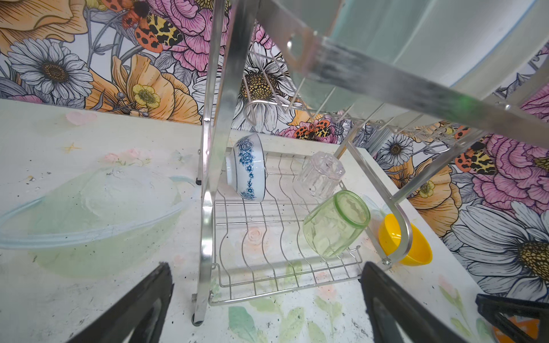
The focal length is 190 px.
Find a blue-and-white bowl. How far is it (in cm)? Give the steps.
Pixel: (244, 160)
Opposite edges: (243, 137), (247, 199)
Span in the image = √((247 - 243)² + (199 - 137)²) = 62 px
Real span ≈ 9.8 cm
Distance from the camera = focal length × real span / span in the image = 190 × 9.8 / 62 = 30.0 cm
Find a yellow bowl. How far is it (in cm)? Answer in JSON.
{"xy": [420, 255], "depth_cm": 42.9}
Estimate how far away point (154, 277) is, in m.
0.08
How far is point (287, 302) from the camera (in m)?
0.31
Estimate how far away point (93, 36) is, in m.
0.39
